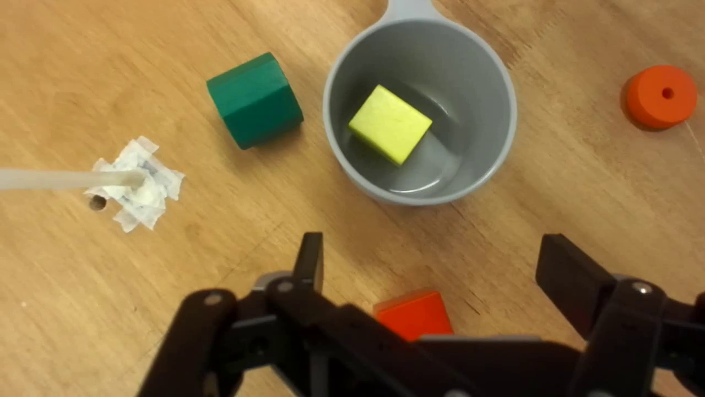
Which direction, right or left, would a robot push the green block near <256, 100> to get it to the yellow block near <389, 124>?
right

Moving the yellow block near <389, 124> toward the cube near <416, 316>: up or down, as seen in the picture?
down

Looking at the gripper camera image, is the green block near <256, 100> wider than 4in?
No

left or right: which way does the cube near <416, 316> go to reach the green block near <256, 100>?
left

